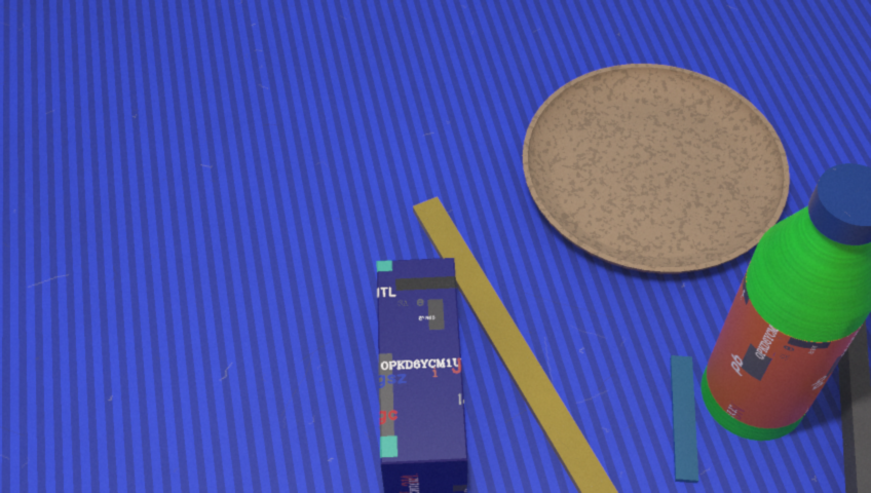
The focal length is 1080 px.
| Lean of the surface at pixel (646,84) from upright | 58° |
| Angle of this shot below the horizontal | 56° |
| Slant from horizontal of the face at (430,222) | 1° |
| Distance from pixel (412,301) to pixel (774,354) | 0.174 m |
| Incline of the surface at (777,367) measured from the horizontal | 90° |
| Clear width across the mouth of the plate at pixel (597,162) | 0.145 m |
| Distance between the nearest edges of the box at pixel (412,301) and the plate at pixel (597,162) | 0.067 m |
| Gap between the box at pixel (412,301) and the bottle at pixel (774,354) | 0.124 m |
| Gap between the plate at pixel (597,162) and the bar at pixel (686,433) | 0.045 m |
